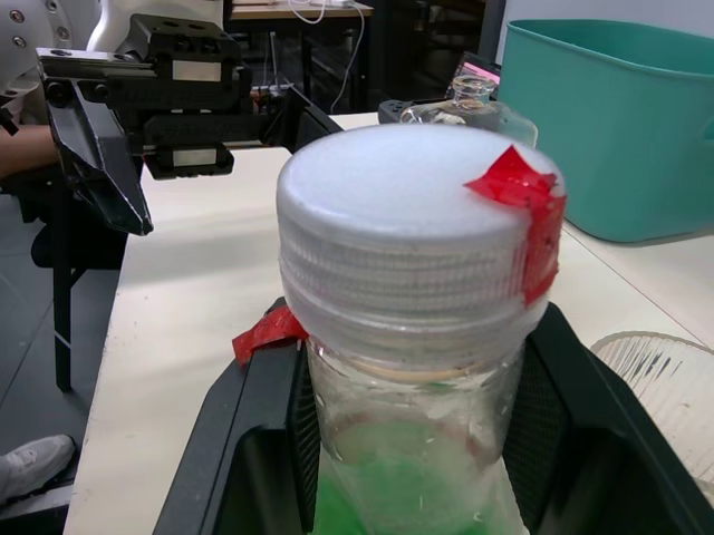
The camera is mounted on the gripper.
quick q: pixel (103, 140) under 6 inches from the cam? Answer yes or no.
Yes

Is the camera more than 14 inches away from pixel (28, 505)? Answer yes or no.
Yes

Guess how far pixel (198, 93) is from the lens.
Approx. 6.2 inches

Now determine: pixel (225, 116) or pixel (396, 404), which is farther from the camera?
Pixel (225, 116)

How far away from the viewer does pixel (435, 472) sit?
Approx. 2.8 inches

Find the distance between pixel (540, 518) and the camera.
Approx. 2.6 inches

